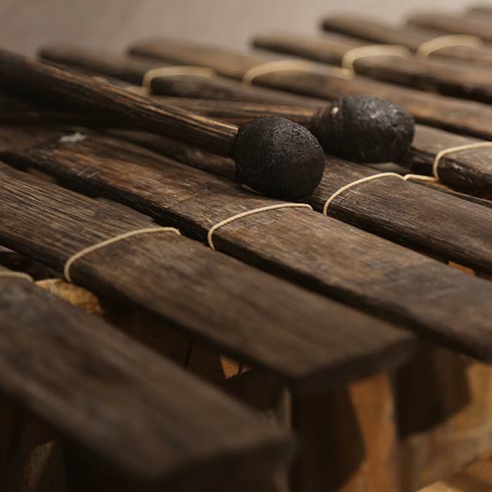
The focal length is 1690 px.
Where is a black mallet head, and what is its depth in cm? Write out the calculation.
Pixel: (365, 129)
Opposite edges: (312, 124), (413, 134)
Apparent size = √((413 − 312)² + (134 − 124)²) = 101 px
Physical size ≈ 4.3 cm
Distance = focal length × physical size / apparent size = 1690 × 4.3 / 101 = 72.0 cm
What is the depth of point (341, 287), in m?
0.595
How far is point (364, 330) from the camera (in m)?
0.560
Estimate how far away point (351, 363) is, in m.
0.546
